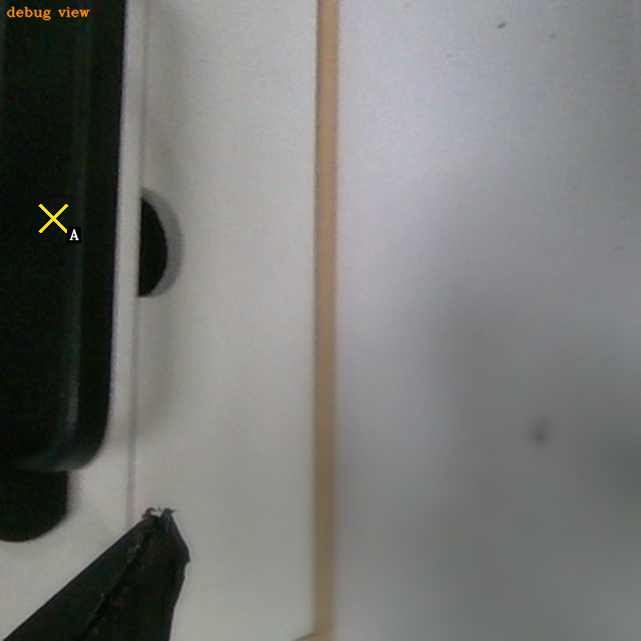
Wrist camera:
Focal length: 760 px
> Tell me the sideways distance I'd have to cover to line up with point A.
10.6 centimetres left to line up with point A.
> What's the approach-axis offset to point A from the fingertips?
Something like 12.9 centimetres.
